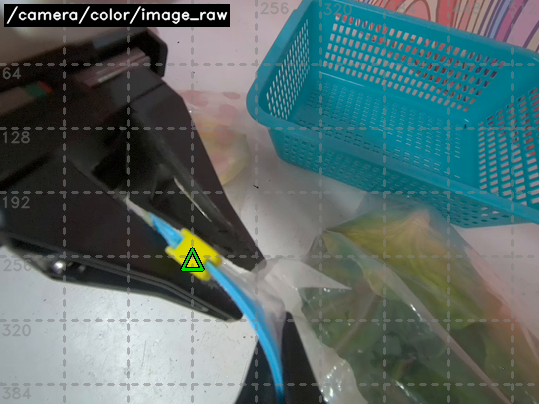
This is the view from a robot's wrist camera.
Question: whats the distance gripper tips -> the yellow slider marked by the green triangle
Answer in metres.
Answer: 0.043 metres

